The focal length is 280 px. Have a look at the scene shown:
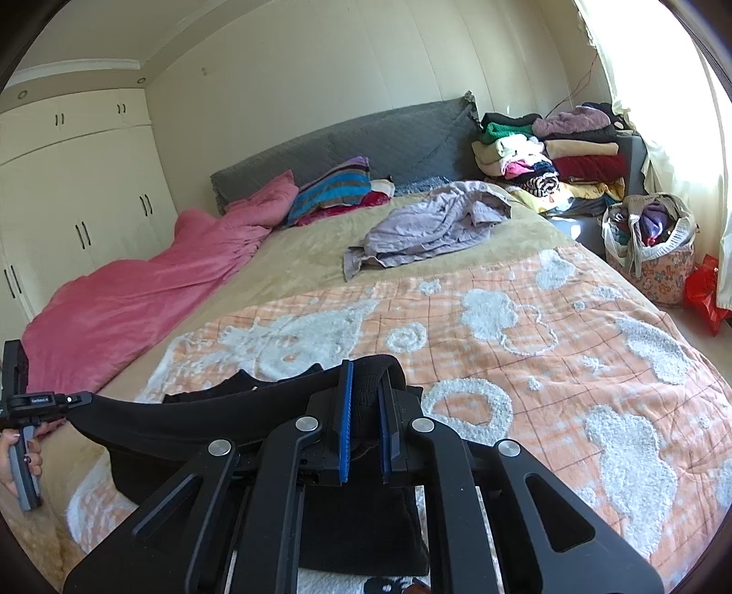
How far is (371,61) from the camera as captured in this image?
158.8 centimetres

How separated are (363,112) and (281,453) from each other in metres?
2.291

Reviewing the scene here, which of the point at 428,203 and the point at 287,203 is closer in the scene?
the point at 428,203

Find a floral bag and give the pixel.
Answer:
(650, 251)

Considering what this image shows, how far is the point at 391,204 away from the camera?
1.448 m

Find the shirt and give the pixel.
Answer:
(192, 411)

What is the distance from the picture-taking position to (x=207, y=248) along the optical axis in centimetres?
107.6

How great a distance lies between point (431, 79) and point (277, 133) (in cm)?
131.7

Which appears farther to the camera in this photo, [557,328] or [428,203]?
[428,203]

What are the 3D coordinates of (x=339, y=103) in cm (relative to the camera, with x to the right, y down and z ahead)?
(-19.8, -153.3, 179.3)

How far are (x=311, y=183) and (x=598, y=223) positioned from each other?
179.1 centimetres

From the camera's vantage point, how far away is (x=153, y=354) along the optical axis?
2.097 ft

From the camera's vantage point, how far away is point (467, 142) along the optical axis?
161.1cm

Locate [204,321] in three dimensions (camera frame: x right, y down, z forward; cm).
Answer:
(-47.9, 6.3, 74.2)

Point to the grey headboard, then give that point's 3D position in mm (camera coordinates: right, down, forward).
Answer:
(366, 142), at (14, -1108, 1745)

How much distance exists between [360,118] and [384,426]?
2.214 metres

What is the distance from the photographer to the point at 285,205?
1.680 metres

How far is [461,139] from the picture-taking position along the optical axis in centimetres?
160.8

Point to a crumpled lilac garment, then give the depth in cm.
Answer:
[430, 224], 73.6 cm

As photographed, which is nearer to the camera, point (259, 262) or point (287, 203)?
point (259, 262)

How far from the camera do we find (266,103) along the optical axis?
182.5 centimetres
